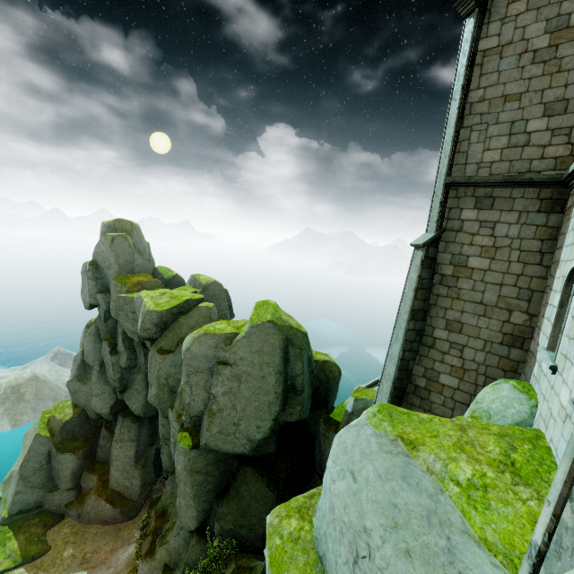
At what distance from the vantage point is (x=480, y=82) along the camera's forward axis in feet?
27.9

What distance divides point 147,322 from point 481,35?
53.9 ft

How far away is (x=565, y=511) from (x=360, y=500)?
4047mm

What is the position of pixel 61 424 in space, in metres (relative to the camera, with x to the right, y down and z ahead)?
(-16.07, 9.81, 20.45)

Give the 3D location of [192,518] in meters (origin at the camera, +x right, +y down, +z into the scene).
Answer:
(-3.84, 9.42, 11.66)

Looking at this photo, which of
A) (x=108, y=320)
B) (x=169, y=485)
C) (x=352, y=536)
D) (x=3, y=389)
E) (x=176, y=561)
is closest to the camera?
(x=352, y=536)

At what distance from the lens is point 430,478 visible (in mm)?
4430

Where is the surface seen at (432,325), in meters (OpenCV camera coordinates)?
(4.93, 1.29, 9.70)

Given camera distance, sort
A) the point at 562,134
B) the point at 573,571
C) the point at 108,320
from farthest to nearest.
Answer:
the point at 108,320 > the point at 562,134 > the point at 573,571

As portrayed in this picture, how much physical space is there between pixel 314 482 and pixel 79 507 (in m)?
17.9

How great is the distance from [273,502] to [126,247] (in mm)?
16609

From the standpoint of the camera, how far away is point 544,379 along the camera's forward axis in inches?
242

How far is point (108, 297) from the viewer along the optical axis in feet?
61.6

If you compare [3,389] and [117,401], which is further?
[3,389]

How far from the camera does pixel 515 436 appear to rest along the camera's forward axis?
524 cm

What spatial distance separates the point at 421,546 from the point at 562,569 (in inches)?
111

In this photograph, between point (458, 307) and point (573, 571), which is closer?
point (573, 571)

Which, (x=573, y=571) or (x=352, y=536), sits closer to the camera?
(x=573, y=571)

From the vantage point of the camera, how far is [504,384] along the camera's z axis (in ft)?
23.6

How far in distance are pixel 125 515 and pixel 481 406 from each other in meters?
23.5

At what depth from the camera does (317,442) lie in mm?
12578

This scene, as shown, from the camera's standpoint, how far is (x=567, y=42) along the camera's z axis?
7422 mm

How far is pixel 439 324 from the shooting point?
378 inches
